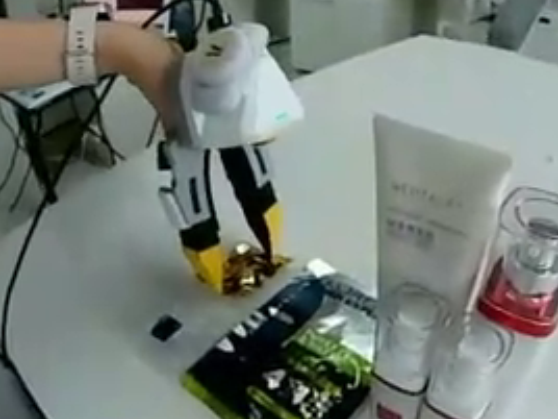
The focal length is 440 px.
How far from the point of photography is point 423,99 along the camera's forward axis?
2.278 feet

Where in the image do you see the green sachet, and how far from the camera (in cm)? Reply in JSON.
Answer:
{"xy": [290, 367], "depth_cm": 29.3}

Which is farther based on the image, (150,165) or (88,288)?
(150,165)

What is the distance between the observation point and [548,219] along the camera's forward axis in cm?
14.5

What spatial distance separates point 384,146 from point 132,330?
0.264 m

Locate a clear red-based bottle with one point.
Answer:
[534, 257]

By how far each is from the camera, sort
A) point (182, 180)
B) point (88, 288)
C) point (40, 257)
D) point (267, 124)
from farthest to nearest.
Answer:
1. point (40, 257)
2. point (88, 288)
3. point (182, 180)
4. point (267, 124)

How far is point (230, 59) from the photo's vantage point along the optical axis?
0.781ft

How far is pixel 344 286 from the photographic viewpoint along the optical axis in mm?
355

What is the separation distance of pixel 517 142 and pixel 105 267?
1.771ft

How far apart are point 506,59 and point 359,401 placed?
94.7 centimetres

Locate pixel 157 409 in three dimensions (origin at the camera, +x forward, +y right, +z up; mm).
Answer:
(278, -91, -135)

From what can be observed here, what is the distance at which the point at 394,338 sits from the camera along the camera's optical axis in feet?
0.578

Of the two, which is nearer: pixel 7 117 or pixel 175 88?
pixel 175 88

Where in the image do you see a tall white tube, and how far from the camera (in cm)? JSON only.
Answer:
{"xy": [436, 209], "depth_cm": 17.0}

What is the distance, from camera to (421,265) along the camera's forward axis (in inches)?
7.23

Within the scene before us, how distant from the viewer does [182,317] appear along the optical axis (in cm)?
34.8

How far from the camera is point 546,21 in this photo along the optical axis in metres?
1.815

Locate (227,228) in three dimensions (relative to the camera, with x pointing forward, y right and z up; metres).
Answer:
(0.442, -0.052, -0.018)

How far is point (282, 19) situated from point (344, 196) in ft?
12.191
